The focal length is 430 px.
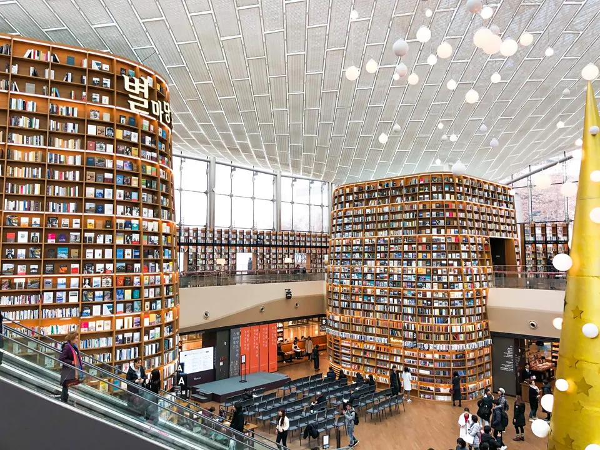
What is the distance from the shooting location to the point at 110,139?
7.23m

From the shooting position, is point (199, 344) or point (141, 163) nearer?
point (141, 163)

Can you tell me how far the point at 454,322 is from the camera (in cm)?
1233

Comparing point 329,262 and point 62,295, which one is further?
point 329,262

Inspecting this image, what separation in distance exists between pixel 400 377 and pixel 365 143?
7.37 m

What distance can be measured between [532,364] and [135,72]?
13.8m

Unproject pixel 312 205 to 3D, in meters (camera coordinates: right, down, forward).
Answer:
(0.73, -1.15, 25.91)

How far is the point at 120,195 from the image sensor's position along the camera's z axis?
23.7 feet

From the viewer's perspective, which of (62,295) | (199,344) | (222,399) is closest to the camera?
(62,295)

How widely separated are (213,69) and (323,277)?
937 cm

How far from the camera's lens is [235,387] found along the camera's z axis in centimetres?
1217

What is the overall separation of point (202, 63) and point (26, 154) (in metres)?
3.98

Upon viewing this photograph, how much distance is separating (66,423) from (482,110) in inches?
438

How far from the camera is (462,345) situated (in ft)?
40.1

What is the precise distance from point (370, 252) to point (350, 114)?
448 centimetres

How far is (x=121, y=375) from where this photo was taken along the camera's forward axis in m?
6.51

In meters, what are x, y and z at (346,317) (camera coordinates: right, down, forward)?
(1.51, 3.00, 13.93)

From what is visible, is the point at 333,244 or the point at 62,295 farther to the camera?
the point at 333,244

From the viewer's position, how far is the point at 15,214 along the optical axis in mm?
6508

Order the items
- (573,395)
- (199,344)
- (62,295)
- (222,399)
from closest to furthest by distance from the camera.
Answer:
(573,395), (62,295), (222,399), (199,344)

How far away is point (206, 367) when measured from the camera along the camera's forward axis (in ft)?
43.6

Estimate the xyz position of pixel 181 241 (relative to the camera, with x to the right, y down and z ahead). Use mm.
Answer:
(-5407, 756, 19672)

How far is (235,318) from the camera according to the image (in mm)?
13320
